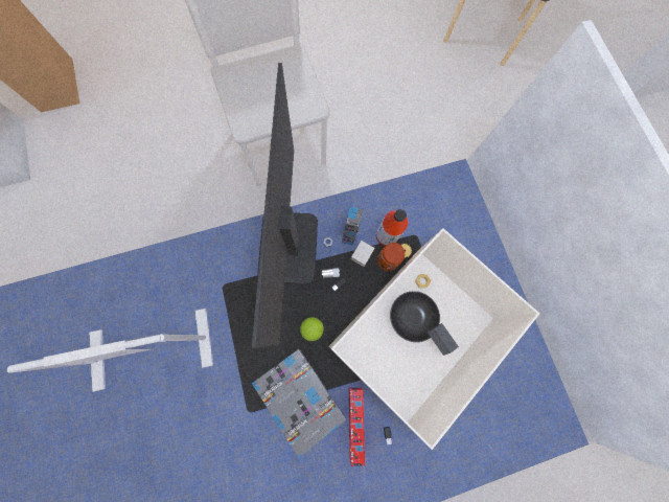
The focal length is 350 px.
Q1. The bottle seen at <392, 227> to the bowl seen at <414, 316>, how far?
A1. 28.1 cm

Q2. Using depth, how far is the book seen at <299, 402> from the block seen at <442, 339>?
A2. 41.7 cm

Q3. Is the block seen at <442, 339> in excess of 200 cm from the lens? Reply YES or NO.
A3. NO

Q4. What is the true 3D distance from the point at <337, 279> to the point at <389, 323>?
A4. 20.0 cm

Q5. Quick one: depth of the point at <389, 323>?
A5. 102.4 cm

